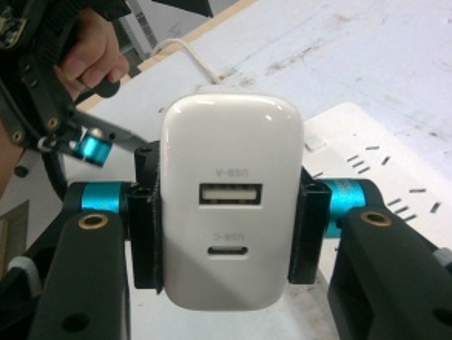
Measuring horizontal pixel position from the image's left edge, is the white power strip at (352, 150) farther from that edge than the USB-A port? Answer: Yes.
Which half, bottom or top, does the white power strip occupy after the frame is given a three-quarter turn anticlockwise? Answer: Bottom.
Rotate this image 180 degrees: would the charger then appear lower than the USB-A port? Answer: Yes.
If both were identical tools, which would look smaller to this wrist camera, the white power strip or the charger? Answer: The white power strip.
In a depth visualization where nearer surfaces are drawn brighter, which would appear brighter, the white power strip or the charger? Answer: The charger.
